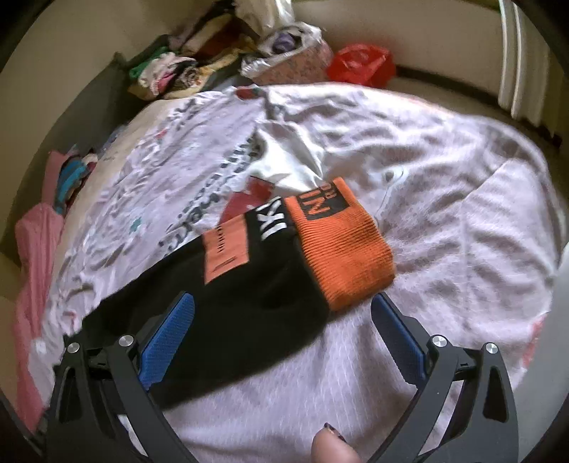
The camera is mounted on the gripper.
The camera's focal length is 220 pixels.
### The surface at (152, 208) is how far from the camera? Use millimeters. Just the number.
274

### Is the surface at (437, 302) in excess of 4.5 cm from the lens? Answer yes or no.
yes

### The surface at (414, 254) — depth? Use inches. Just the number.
4.6

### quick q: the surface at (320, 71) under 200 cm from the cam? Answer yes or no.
yes

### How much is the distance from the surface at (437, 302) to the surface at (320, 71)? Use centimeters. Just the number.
133.0

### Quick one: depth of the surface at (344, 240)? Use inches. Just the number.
5.0

